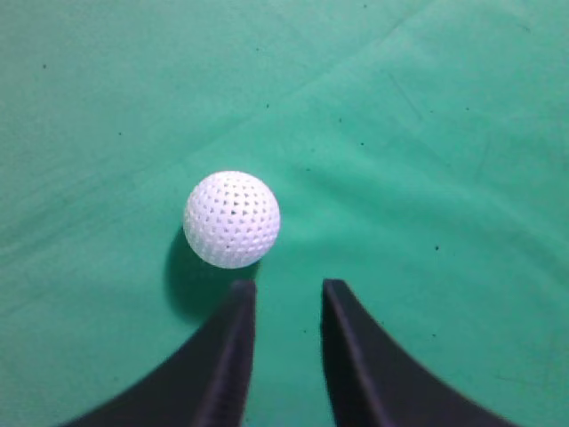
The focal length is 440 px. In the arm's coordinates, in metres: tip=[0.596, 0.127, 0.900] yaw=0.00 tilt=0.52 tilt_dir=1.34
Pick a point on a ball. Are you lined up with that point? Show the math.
Ball: at (232, 219)
Where the gripper would land: (265, 290)
Gap right in the image: about -0.017 m
Gap up in the image: about 0.029 m
Image right, in the arm's axes = (cos(yaw), sin(yaw)) = (cos(0.00), sin(0.00)) = (1.000, 0.000)
Image up, in the arm's axes = (-sin(yaw), cos(yaw)) = (0.000, 1.000)
Move = gap right * image right + gap up * image up = -0.017 * (1.000, 0.000) + 0.029 * (0.000, 1.000) = (-0.017, 0.029) m
Target = tip + move = (0.596, 0.127) + (-0.017, 0.029) = (0.579, 0.156) m
Distance to move = sqrt((-0.017)^2 + 0.029^2) = 0.034 m
Lined up (within 0.02 m)? 0.034 >= 0.02, so no
